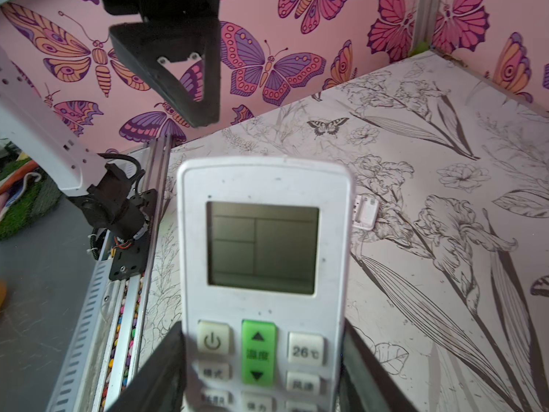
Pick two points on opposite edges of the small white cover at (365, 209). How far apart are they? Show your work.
Real size ≈ 5.3 cm
Edge pixels: (360, 230), (368, 198)
Size in pixels = √((368 − 360)² + (230 − 198)²) = 33 px
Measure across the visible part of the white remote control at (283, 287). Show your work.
Real size ≈ 5.4 cm
Edge pixels: (181, 287), (345, 287)
Size in pixels = 345 − 181 = 164 px
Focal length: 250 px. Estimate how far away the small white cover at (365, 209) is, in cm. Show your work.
Distance = focal length × real size / size in pixels = 250 × 5.3 / 33 = 40.2 cm
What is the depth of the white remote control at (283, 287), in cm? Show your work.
Distance = focal length × real size / size in pixels = 250 × 5.4 / 164 = 8.2 cm
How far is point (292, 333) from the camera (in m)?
0.081
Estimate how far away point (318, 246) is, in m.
0.075
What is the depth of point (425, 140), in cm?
44.4
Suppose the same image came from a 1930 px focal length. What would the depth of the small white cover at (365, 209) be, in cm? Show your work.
Distance = focal length × real size / size in pixels = 1930 × 5.3 / 33 = 310.0 cm
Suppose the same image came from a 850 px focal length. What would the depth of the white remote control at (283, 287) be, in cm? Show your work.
Distance = focal length × real size / size in pixels = 850 × 5.4 / 164 = 28.0 cm
